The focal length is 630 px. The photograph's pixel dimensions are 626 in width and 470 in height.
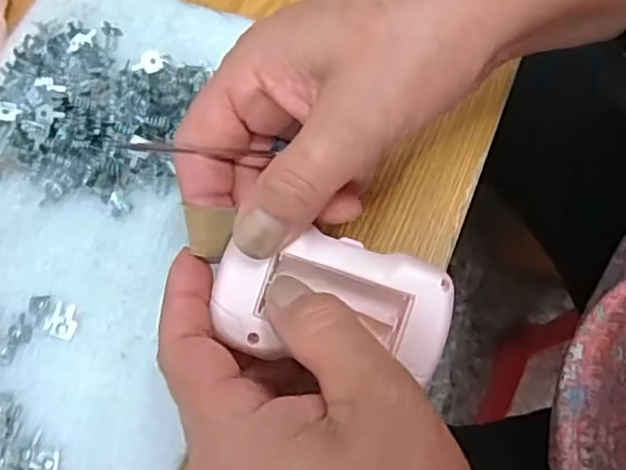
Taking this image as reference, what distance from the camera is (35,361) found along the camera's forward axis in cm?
27.1

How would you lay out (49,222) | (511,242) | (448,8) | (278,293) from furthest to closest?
(511,242) > (49,222) > (278,293) > (448,8)

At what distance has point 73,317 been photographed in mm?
278

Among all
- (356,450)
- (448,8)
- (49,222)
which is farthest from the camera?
(49,222)

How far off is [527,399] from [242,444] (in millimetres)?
915

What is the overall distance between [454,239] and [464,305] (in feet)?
2.487

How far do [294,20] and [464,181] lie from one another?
0.133m

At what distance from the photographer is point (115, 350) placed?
27.1 centimetres

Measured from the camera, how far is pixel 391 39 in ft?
0.637

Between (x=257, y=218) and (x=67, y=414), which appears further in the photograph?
(x=67, y=414)

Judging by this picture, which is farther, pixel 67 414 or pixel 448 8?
pixel 67 414

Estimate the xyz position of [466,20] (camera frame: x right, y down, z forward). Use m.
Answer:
(0.048, -0.068, 0.197)

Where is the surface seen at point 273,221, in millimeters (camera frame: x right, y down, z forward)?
(-14, -5, 212)

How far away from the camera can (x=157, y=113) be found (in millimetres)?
298

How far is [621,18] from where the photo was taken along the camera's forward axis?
24.8 cm

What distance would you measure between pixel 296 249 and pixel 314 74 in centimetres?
6.1

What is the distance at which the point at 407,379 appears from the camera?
191 mm

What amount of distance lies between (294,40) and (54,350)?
0.169 m

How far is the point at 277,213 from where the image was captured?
0.688ft

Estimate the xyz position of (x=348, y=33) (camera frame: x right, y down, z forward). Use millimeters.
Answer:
(11, -64, 197)

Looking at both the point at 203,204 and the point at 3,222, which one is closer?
the point at 203,204

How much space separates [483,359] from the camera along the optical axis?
3.300ft

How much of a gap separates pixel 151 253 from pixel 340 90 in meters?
0.133
